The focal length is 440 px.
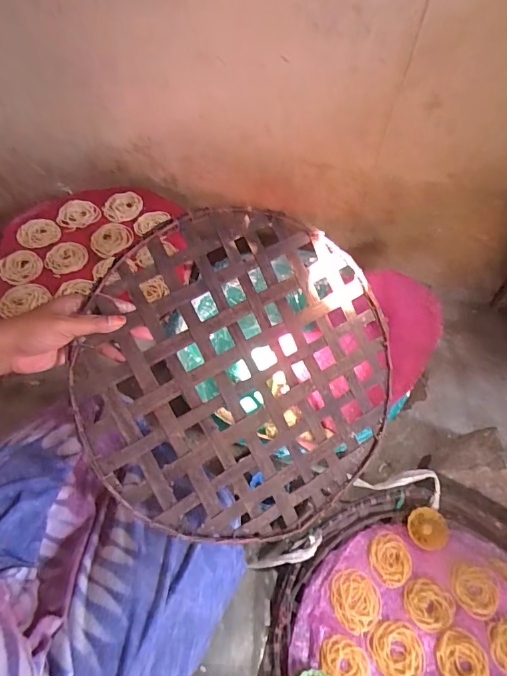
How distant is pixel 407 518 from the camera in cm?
71.2

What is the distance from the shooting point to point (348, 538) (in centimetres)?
69.1

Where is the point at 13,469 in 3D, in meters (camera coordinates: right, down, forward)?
(-0.313, 0.171, 0.567)

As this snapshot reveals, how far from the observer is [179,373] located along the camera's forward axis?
0.49m

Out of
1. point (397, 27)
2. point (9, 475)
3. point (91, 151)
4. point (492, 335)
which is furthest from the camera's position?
point (492, 335)

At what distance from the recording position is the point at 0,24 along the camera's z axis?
26.71 inches

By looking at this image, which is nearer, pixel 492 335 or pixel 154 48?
pixel 154 48

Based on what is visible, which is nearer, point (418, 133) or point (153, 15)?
point (153, 15)

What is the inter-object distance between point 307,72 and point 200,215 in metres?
0.38

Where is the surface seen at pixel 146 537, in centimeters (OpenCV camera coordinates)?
(-13.2, 24.6, 53.9)

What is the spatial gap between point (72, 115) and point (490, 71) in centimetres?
72.1

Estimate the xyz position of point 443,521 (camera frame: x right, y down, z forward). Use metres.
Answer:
(0.310, 0.298, 0.709)

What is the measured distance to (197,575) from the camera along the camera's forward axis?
0.52 m

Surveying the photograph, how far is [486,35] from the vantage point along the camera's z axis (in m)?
0.66

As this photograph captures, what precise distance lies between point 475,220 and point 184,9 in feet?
2.13

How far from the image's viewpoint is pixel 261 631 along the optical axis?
0.61 meters

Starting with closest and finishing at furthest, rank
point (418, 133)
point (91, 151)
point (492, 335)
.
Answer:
1. point (418, 133)
2. point (91, 151)
3. point (492, 335)

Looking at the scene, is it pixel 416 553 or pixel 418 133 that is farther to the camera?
pixel 418 133

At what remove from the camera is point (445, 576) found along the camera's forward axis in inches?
26.43

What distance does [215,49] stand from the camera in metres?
0.69

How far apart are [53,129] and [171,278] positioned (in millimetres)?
539

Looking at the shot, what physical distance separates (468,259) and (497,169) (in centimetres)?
20.7

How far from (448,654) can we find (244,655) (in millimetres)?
289
